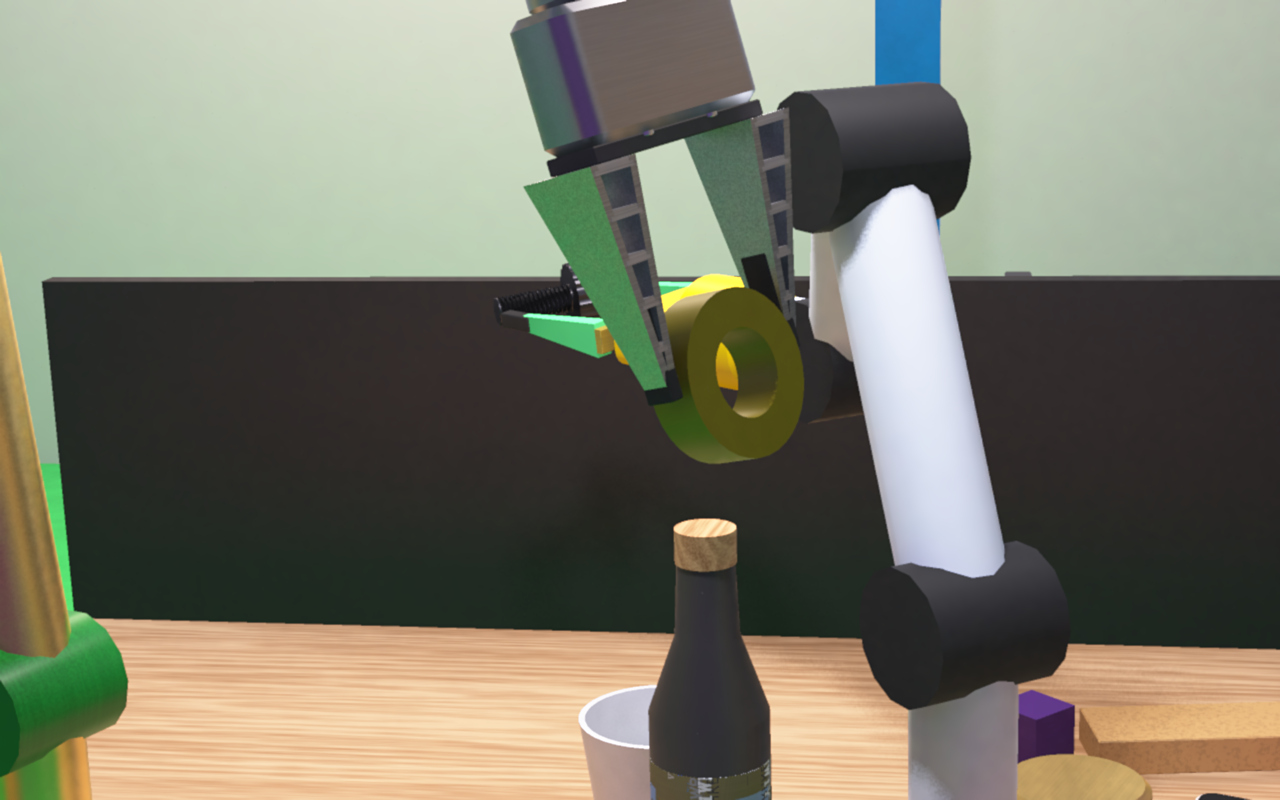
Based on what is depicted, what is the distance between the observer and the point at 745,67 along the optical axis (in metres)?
0.729

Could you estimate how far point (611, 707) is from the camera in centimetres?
114.6

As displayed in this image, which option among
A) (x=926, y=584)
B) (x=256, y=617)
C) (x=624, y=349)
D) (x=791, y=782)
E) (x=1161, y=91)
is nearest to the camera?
(x=624, y=349)

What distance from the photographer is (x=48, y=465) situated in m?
4.729

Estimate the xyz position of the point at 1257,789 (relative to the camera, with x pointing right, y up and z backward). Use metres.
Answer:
(0.368, -0.232, -1.231)

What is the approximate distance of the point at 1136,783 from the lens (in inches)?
45.68

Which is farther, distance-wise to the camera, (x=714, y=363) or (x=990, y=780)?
(x=990, y=780)

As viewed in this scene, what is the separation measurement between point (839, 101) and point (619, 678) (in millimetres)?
548

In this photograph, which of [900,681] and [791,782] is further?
[791,782]

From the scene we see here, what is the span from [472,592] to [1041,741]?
581 mm

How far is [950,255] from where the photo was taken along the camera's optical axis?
13.893ft

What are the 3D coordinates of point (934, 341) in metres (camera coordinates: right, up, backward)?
(0.147, 0.029, -1.027)

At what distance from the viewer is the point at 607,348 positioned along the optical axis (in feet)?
4.299

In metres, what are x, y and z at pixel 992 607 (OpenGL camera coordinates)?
(0.172, -0.101, -1.008)

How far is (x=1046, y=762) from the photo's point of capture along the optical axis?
3.911 feet

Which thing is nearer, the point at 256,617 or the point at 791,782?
the point at 791,782

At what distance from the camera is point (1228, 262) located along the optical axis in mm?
4131

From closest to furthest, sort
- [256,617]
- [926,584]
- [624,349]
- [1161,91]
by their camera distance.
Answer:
[624,349] < [926,584] < [256,617] < [1161,91]

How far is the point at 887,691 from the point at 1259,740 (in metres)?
0.334

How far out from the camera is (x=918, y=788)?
3.438 ft

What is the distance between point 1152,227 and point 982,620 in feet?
10.787

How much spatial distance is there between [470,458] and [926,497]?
2.310 ft

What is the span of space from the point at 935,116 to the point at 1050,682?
51.4 cm
